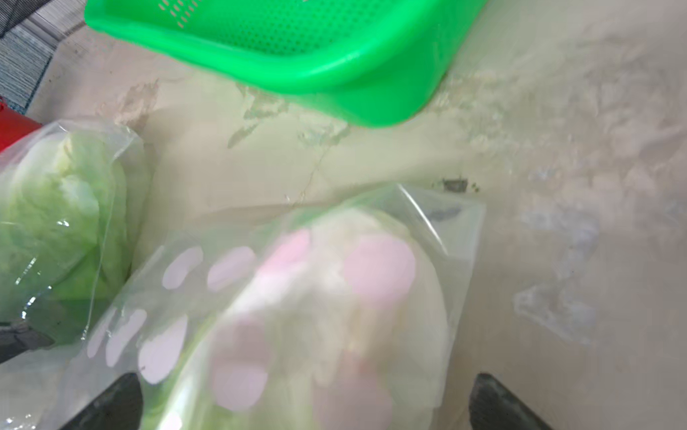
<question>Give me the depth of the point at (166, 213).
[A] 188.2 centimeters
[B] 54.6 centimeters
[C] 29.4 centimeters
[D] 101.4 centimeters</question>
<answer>[C]</answer>
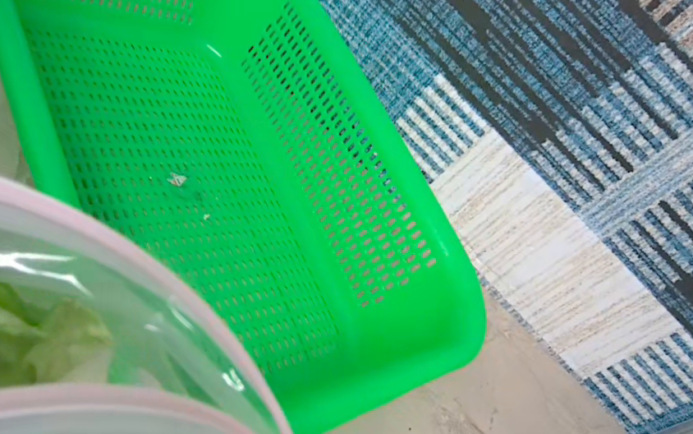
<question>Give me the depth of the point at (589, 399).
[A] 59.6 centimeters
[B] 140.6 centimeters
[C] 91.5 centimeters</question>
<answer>[A]</answer>
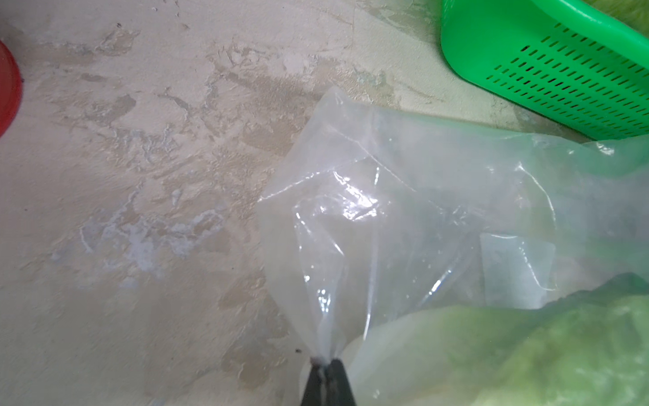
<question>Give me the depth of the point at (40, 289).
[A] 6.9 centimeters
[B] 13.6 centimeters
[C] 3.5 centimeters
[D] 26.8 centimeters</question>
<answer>[B]</answer>
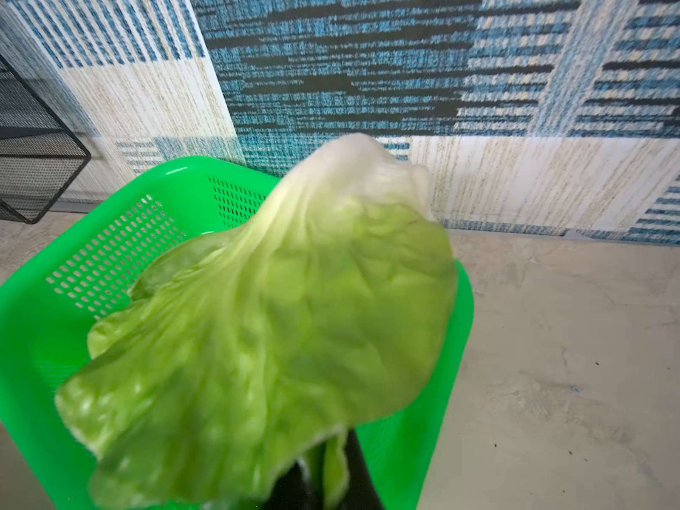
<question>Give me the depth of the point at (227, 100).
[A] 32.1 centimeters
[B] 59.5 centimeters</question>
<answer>[A]</answer>
